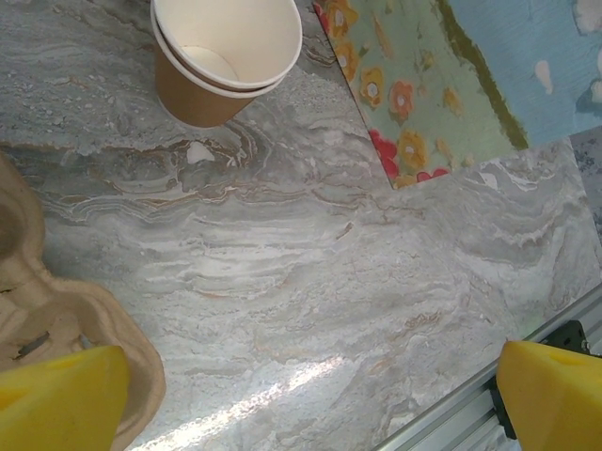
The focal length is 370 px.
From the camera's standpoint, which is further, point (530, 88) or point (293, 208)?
point (293, 208)

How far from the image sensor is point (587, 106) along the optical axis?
0.683 feet

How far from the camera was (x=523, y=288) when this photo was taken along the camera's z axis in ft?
1.541

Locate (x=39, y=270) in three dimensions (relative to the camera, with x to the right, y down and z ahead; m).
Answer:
(-0.145, 0.024, 0.198)

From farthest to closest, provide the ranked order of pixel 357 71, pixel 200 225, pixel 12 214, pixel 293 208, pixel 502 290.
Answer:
pixel 502 290
pixel 357 71
pixel 293 208
pixel 200 225
pixel 12 214

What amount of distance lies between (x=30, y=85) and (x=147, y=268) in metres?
0.147

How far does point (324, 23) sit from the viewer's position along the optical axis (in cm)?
36.9

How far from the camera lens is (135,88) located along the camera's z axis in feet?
0.919

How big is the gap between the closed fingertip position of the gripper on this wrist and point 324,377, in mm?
248

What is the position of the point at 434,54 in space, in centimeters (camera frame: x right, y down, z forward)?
(9.6, -12.9, 27.5)

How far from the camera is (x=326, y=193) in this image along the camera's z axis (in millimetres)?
349

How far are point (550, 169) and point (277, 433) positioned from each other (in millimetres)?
522

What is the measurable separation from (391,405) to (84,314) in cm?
27.7

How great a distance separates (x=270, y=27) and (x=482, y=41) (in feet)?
0.464

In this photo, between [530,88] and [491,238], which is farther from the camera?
[491,238]

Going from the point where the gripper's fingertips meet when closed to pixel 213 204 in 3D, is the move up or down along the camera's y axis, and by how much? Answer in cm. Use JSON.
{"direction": "up", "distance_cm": 5.2}

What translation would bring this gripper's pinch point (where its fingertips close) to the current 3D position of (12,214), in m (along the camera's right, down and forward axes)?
(-0.160, -0.041, 0.105)

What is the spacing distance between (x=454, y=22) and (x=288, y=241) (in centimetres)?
20.7

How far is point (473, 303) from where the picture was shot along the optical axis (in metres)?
0.422

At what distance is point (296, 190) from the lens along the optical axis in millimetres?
334

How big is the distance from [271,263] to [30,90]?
8.29 inches

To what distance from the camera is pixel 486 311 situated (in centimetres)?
43.0

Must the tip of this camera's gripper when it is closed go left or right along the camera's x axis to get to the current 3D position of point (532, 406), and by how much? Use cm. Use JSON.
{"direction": "right", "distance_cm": 4.9}

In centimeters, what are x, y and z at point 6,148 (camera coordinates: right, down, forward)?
(-19.4, -5.0, 23.7)

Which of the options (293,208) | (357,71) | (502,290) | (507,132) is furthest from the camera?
(502,290)

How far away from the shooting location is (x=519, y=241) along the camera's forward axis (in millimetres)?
480

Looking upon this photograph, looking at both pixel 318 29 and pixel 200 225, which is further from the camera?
pixel 318 29
